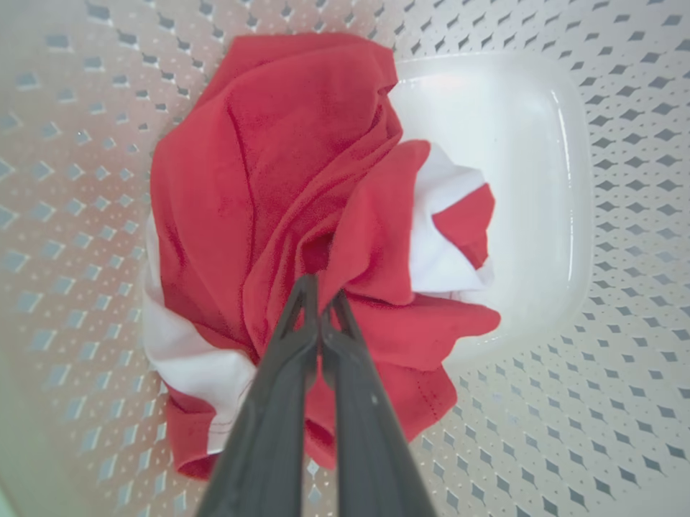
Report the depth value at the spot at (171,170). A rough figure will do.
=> It's about 7 in away.
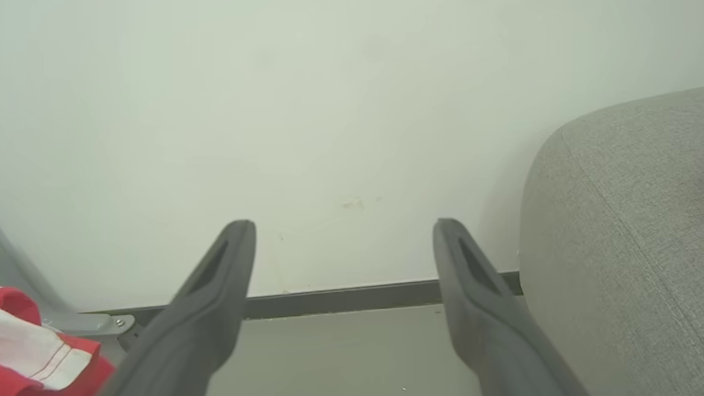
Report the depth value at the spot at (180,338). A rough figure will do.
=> It's about 3 in away.
